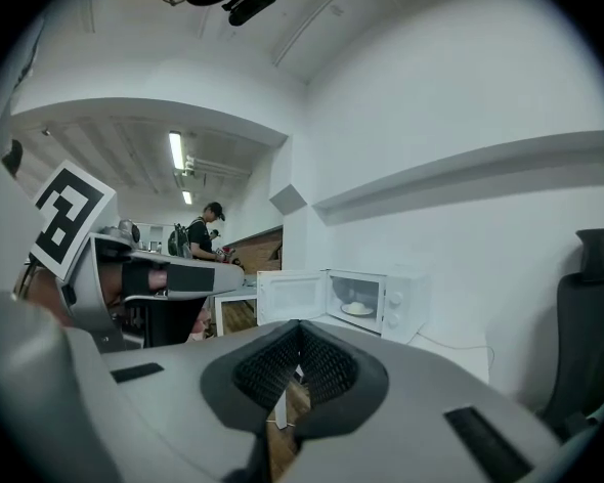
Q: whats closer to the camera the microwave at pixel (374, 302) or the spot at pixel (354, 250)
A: The microwave at pixel (374, 302) is closest.
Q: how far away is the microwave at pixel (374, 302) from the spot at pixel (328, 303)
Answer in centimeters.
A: That's roughly 26.4 centimeters.
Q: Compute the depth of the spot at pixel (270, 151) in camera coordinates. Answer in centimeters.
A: Roughly 228.3 centimeters.
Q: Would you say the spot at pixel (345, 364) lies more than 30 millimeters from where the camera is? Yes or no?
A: yes
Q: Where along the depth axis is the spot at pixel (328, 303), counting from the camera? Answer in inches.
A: About 30.2 inches.
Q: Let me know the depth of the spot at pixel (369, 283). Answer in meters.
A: About 0.816 meters.
